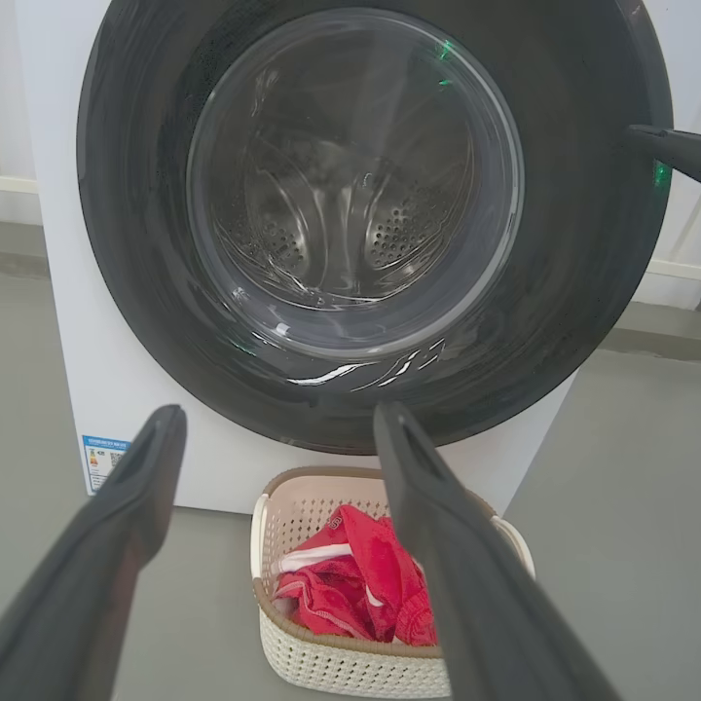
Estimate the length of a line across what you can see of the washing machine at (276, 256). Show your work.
Physical span ≈ 56.6 cm
Opposite edges: (49, 256), (649, 256)
Span in the image = 649 − 49 = 600 px
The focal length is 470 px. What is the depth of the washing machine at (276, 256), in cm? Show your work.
Distance = focal length × physical span / span in the image = 470 × 56.6 / 600 = 44.3 cm
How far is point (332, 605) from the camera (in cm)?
44.1
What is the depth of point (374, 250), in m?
0.514
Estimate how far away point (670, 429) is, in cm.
104.3
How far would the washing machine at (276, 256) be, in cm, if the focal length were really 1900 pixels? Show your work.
Distance = focal length × physical span / span in the image = 1900 × 56.6 / 600 = 179.2 cm
